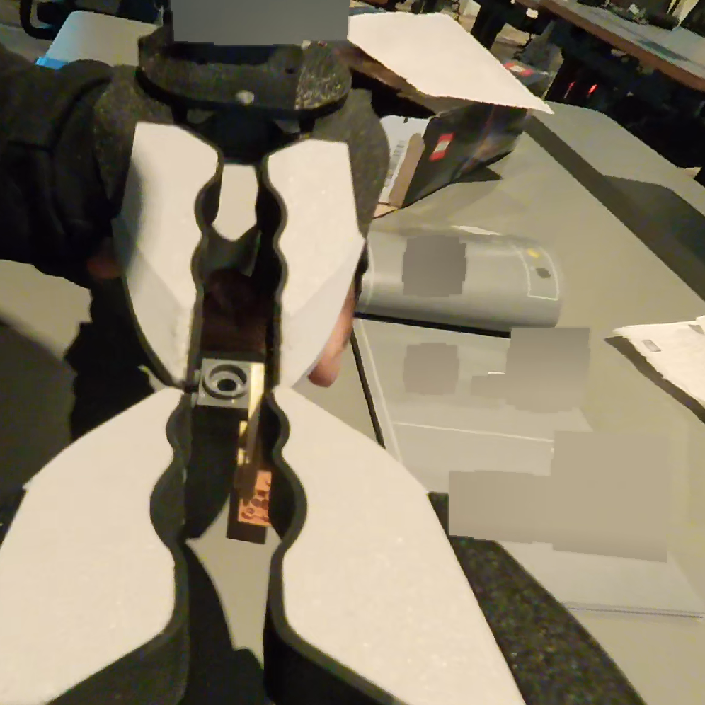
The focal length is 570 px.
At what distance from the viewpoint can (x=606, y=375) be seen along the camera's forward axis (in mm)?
401

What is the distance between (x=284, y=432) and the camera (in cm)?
10.9

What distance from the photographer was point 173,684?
2.66 inches

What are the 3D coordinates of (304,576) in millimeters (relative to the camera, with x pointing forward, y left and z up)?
(76, 7, -31)

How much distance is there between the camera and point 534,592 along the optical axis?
0.081 metres

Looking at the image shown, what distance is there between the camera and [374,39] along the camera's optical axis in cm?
53.4

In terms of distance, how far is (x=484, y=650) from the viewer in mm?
70

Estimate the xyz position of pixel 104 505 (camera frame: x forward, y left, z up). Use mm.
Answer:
(81, 39, -24)

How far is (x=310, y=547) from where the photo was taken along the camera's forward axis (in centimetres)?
8.1

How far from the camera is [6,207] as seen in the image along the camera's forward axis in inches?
11.39

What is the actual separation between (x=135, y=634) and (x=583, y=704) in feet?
0.171

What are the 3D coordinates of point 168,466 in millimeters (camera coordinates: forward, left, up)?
(93, 32, -20)

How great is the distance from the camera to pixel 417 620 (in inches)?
2.85
